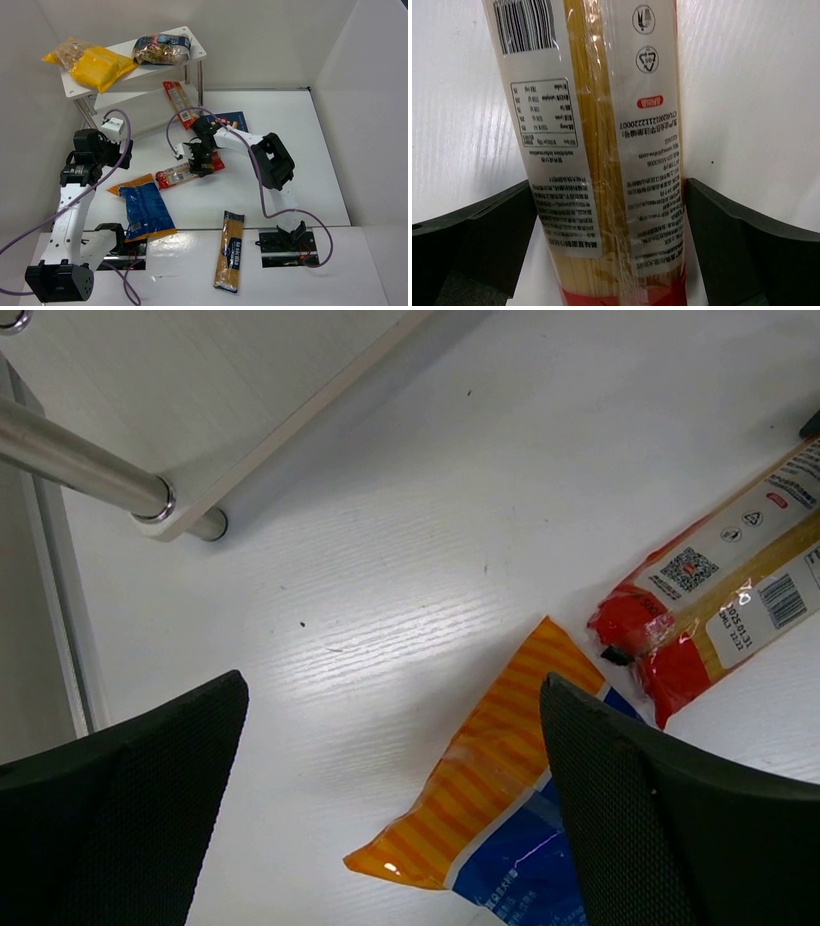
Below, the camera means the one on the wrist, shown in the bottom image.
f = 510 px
The range from the camera to the spot at pixel 264,615 is 35.1 cm.
In this image, the depth of the spot at pixel 221,593 is roughly 35.6 cm.
Of the spot at pixel 106,844 and the silver leg located at 77,460, the camera is closer to the spot at pixel 106,844.
